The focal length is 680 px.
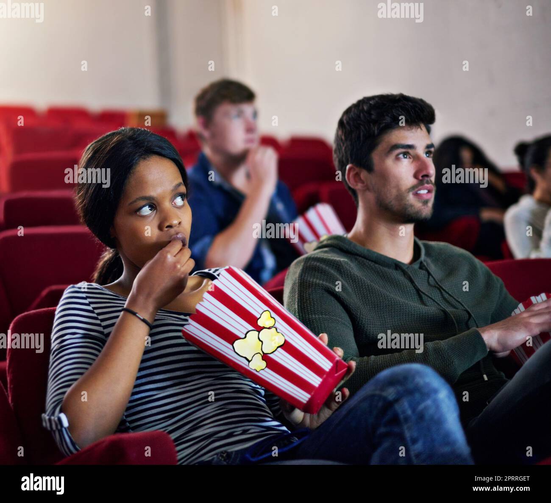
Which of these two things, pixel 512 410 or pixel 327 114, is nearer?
pixel 512 410

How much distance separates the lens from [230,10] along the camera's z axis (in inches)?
311

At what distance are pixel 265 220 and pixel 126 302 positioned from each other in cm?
135

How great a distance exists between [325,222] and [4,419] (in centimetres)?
115

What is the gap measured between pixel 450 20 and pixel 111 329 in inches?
140

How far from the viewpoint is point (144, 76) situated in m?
8.02

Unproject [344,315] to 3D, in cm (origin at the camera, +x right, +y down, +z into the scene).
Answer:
(14, 13, 138)

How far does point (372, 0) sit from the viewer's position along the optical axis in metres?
4.80

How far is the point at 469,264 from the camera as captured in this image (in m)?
1.60

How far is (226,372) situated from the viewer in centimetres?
122

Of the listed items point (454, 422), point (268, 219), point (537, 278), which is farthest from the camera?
point (268, 219)

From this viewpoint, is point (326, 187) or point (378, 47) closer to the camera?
point (326, 187)

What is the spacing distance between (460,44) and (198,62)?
185 inches

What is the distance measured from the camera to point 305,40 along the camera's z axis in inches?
231

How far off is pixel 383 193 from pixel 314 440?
622 mm

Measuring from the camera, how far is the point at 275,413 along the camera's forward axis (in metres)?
1.29

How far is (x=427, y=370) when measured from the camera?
3.38 ft

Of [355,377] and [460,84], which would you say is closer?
[355,377]

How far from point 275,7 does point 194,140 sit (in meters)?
1.80

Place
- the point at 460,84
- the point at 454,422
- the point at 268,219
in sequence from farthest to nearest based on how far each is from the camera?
the point at 460,84 > the point at 268,219 > the point at 454,422

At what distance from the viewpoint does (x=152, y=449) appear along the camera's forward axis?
1.00 m

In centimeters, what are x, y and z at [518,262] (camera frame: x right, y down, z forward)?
(62, 3, 171)

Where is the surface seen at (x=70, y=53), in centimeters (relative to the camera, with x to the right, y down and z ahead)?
(-228, -220, 752)
